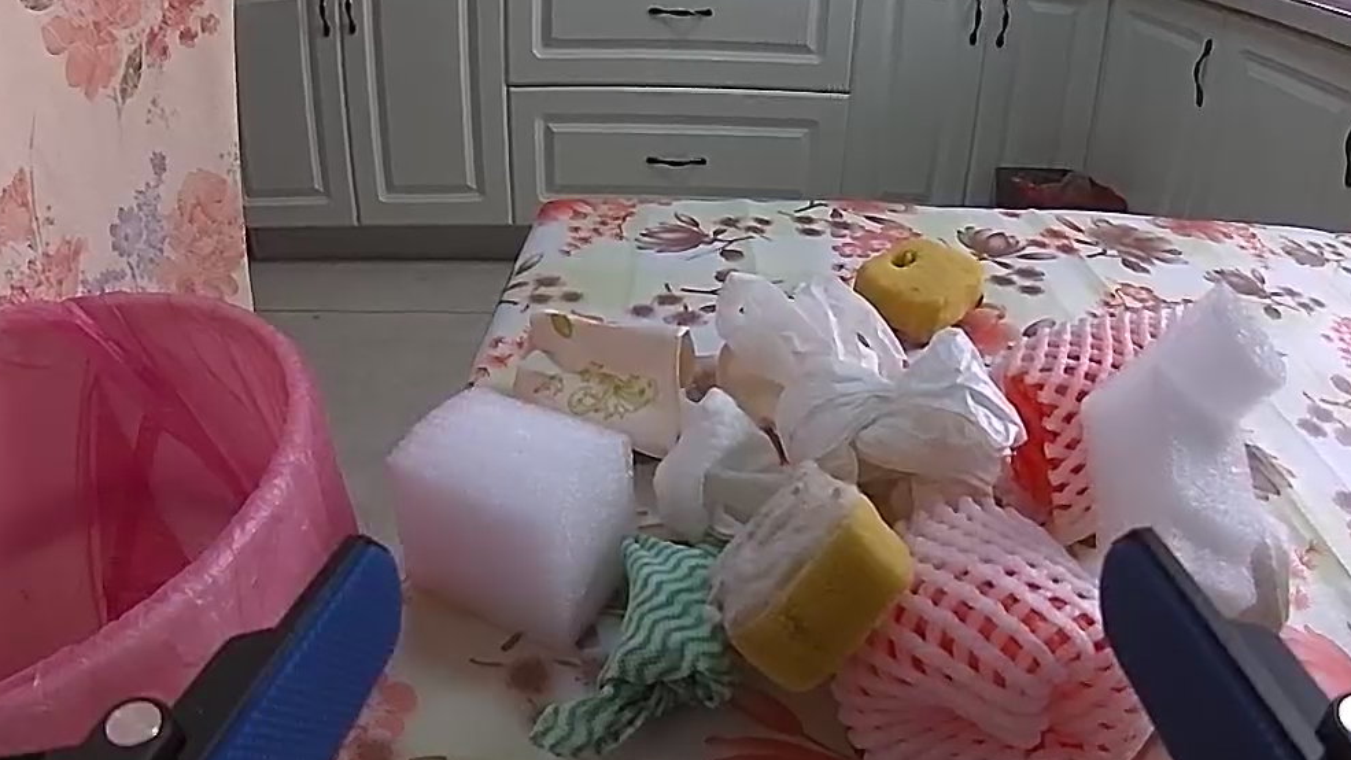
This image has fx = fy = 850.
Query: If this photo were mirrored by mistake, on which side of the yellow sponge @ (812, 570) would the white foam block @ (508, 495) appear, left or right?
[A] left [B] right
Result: [B]
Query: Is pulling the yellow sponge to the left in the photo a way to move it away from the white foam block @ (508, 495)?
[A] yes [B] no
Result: [B]
